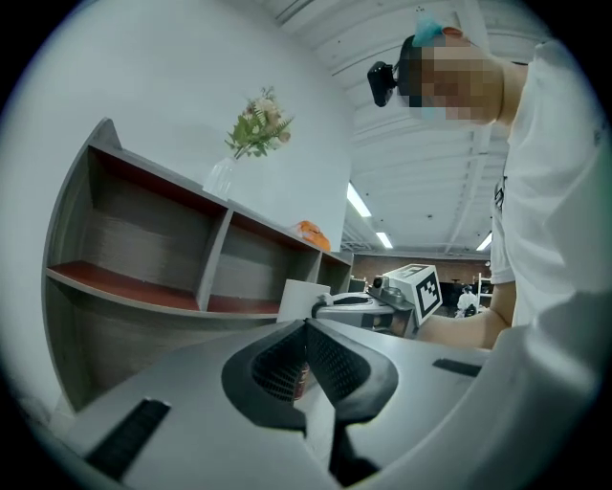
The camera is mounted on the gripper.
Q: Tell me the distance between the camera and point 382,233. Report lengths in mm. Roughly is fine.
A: 3908
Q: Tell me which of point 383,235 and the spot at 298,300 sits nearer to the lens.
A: spot at 298,300
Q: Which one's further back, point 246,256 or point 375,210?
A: point 375,210
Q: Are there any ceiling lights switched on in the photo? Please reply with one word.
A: Yes
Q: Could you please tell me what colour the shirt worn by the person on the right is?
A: White
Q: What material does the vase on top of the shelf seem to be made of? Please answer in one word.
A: Glass
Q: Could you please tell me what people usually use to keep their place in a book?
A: A bookmark
